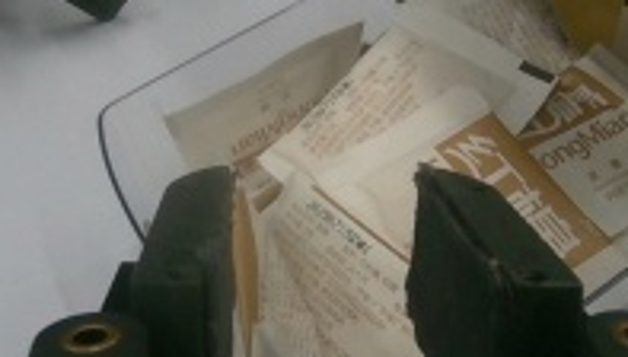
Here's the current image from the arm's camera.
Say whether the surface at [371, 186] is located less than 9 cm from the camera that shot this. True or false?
False.
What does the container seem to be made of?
It seems to be made of clear plastic.
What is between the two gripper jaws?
Printed sachets are between the jaws.
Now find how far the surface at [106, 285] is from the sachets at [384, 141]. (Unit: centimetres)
10.5
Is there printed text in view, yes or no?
Yes
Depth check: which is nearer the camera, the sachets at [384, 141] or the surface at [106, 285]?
sachets at [384, 141]
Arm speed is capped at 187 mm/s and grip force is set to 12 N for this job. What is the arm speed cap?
187 mm/s
